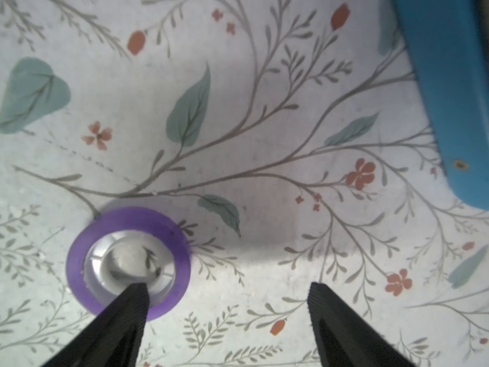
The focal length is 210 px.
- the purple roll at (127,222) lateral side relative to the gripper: left
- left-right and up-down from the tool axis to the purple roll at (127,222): 47 millimeters to the left and 30 millimeters up
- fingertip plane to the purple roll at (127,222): 13 millimeters
